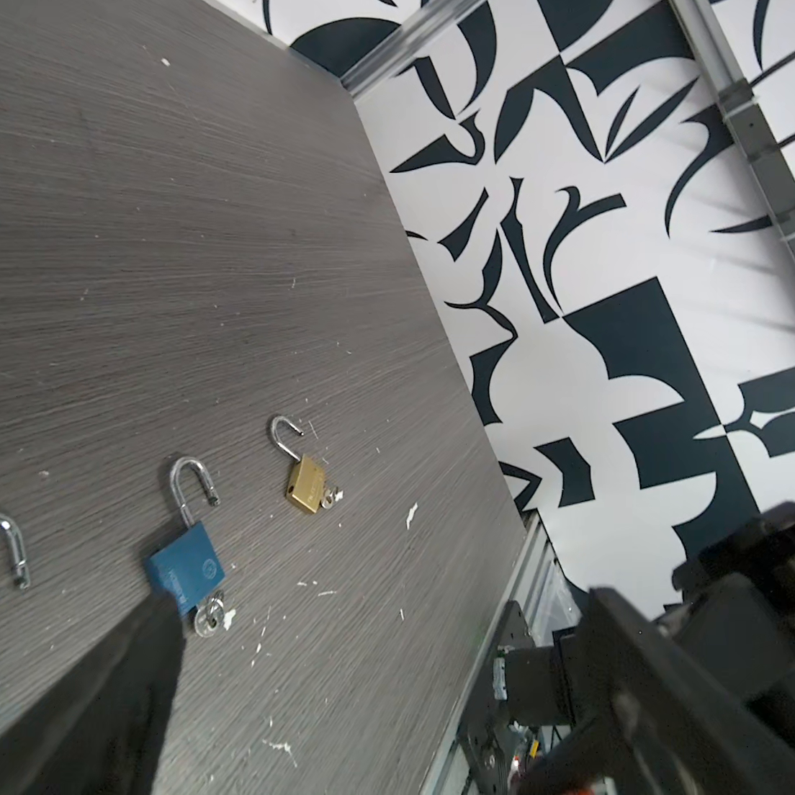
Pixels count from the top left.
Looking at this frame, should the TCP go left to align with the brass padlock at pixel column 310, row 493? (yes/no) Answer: yes
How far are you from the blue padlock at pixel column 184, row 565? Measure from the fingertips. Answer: 21.3 centimetres
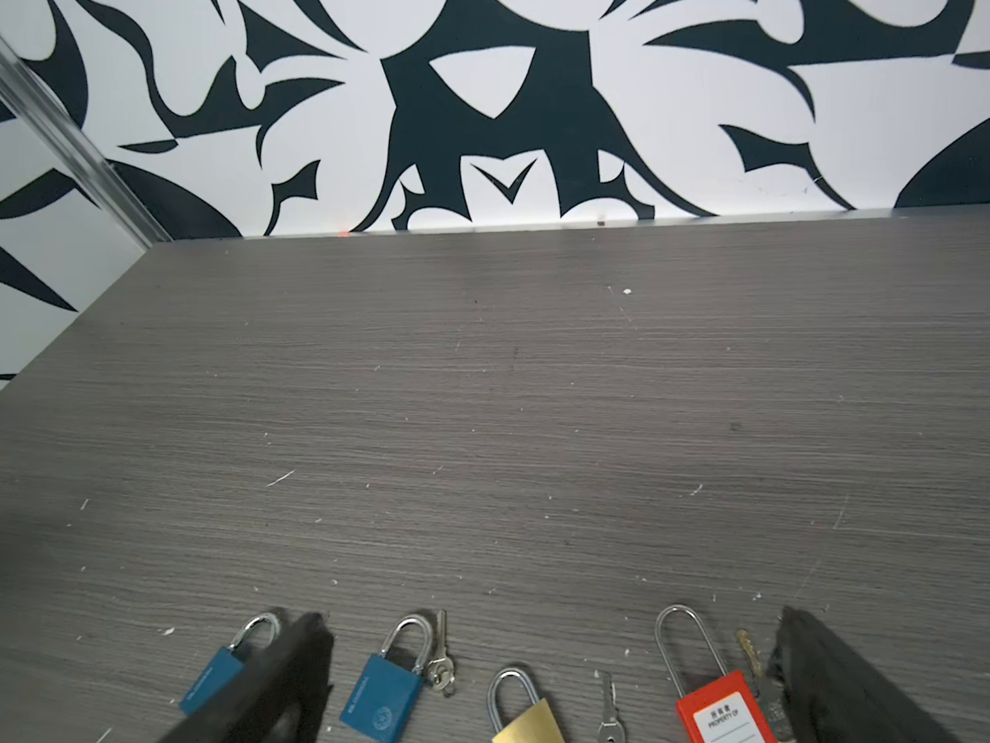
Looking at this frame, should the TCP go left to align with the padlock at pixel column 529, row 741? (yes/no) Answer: yes
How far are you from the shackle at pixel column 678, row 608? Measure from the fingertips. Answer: 22.3 centimetres
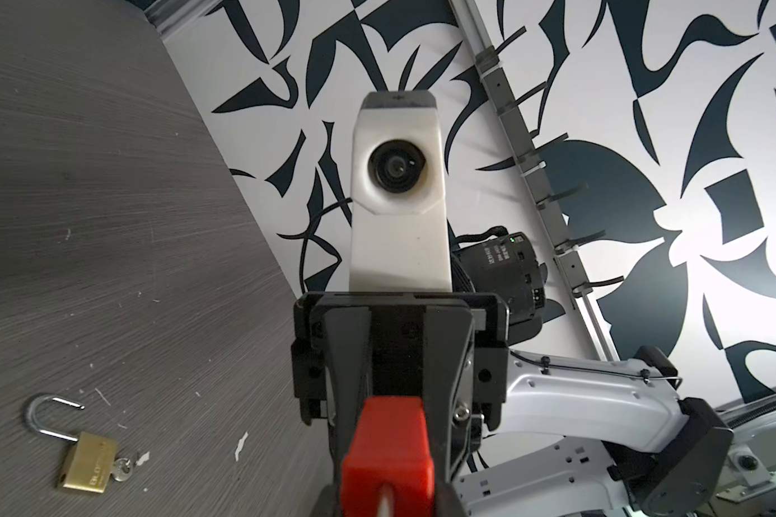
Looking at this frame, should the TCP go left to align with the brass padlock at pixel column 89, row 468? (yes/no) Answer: yes
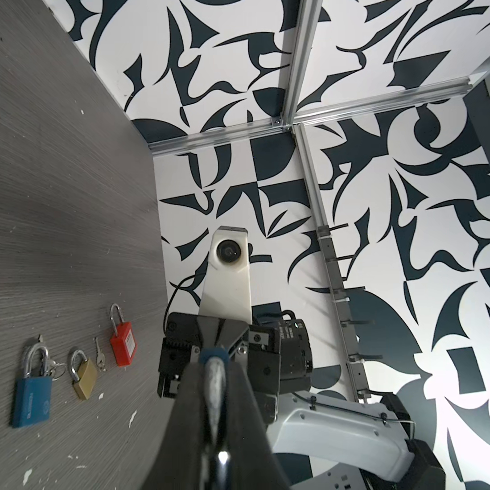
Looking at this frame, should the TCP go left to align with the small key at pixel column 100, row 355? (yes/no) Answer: yes
